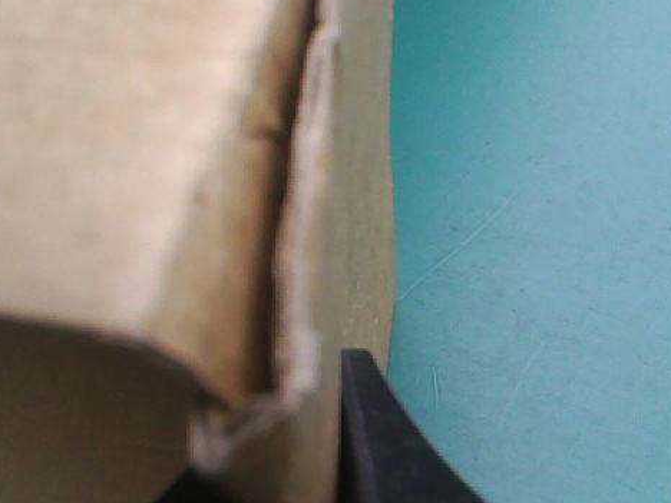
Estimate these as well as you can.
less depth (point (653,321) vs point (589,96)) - Point (653,321).
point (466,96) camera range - 27.3 cm.
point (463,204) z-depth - 25.4 cm.
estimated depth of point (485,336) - 23.3 cm.
